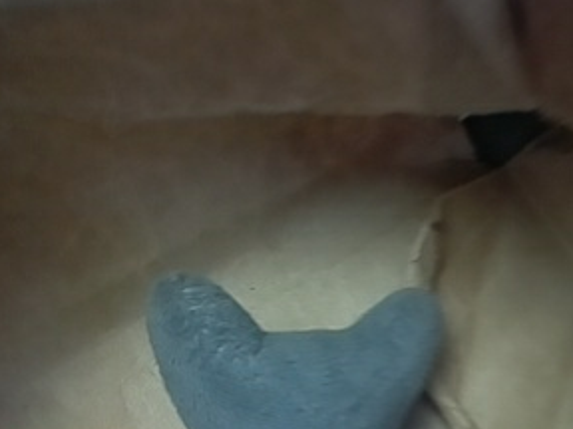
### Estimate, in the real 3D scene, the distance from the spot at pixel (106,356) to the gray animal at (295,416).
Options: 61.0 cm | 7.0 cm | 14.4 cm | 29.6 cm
7.0 cm

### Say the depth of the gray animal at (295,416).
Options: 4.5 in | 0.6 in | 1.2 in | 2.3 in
4.5 in

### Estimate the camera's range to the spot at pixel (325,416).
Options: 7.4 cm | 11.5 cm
11.5 cm

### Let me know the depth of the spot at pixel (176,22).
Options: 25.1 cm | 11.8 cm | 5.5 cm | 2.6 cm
11.8 cm

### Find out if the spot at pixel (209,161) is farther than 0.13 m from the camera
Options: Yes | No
Yes

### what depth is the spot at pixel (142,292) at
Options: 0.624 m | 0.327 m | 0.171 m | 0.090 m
0.171 m

